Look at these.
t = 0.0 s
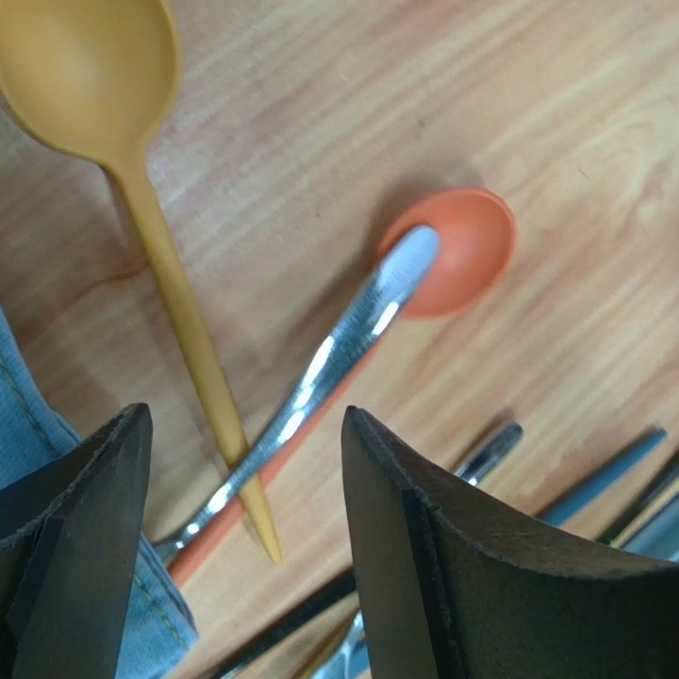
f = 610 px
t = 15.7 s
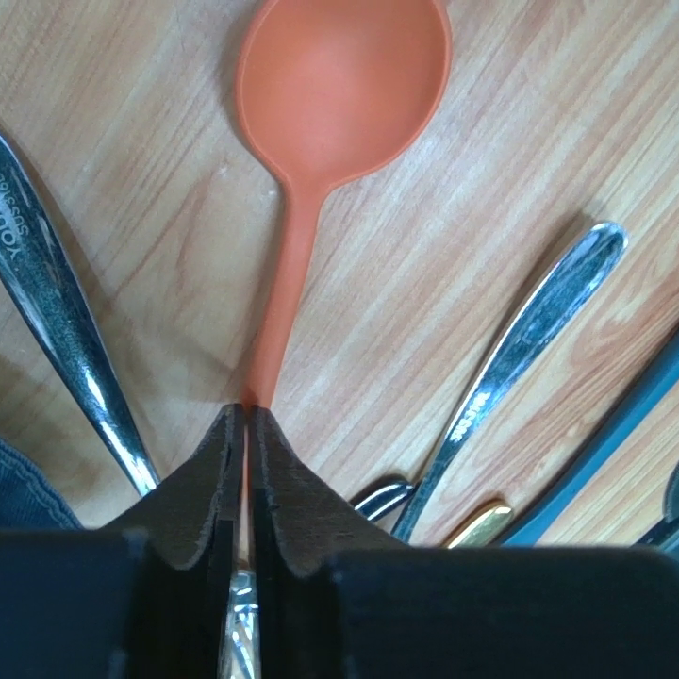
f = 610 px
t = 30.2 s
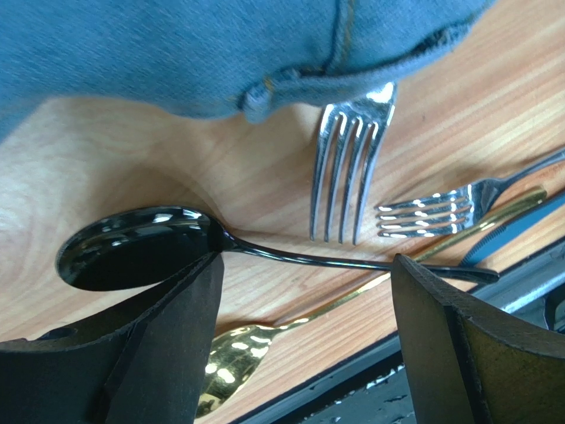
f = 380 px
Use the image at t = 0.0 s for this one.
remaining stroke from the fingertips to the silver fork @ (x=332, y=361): 0.034 m
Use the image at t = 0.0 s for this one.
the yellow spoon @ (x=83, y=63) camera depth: 0.133 m
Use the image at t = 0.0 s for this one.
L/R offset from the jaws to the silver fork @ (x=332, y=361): 0.025 m right
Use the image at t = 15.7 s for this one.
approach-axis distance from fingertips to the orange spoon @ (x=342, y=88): 0.038 m
